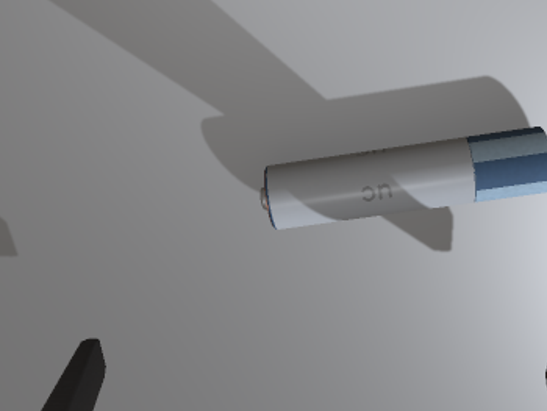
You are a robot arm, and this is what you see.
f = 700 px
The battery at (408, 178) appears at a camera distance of 11 cm.
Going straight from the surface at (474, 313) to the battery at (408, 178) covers 4 cm.
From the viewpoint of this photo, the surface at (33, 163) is 12 cm away.
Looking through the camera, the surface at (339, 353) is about 14 cm away.
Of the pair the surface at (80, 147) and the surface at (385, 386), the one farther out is the surface at (385, 386).
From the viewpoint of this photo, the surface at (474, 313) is 13 cm away.
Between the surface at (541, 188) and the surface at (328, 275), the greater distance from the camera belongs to the surface at (328, 275).
